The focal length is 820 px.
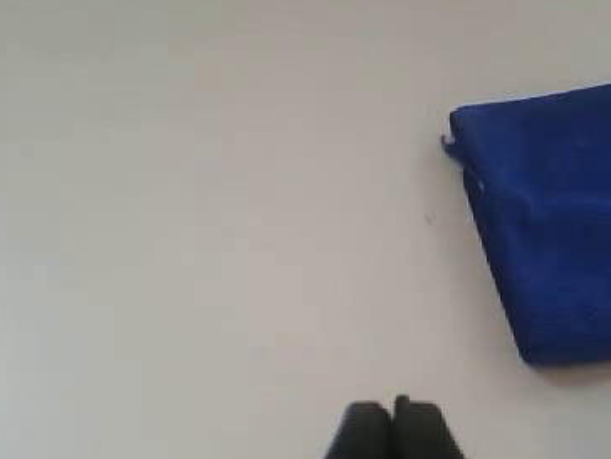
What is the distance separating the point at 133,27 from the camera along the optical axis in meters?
0.582

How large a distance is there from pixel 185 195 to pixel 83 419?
0.142 metres

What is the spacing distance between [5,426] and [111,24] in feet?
0.977

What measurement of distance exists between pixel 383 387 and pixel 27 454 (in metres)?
0.165

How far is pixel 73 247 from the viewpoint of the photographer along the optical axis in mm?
463

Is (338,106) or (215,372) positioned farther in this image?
(338,106)

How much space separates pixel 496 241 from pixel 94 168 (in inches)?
9.35

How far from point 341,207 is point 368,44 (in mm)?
142

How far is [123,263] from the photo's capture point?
0.455 m

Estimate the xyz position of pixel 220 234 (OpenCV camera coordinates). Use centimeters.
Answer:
(-4.7, 0.3, 46.3)

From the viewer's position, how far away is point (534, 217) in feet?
1.407

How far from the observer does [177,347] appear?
0.419 metres

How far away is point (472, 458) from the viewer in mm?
372

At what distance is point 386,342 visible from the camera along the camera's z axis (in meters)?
0.414

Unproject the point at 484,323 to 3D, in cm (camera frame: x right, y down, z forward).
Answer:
(9.1, 4.8, 41.6)

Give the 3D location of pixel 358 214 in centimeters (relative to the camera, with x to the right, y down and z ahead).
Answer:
(3.0, -0.9, 46.7)

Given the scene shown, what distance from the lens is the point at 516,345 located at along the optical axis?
407 mm

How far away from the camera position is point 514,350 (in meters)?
0.405

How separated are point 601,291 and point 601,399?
5.3 cm

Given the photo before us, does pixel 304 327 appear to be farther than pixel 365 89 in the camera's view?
No
